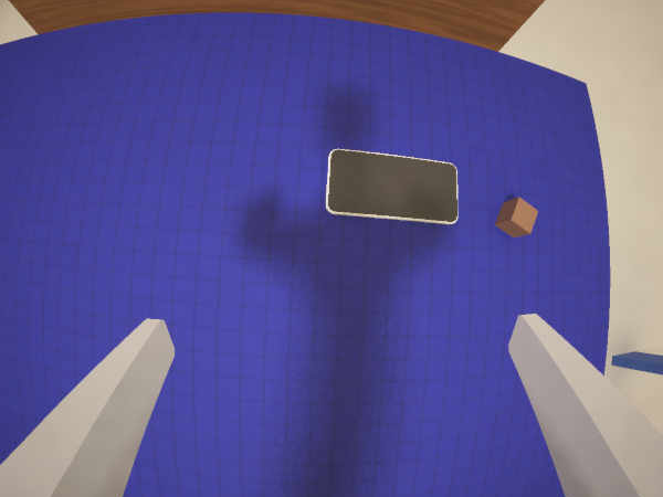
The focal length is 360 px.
From this vantage point, how far off is point x=446, y=466? Answer in cm. Digits only. -> 38.9
Taking depth into account, what's the distance between point x=599, y=81 and point x=113, y=313? Answer in cm. Digits only. -> 257.7
closer one? the phone seen at x=391, y=187 / point x=599, y=81 -> phone seen at x=391, y=187
What's the distance to the block seen at x=516, y=218 from the camera position? Answer in cm. Digits only. -> 39.0
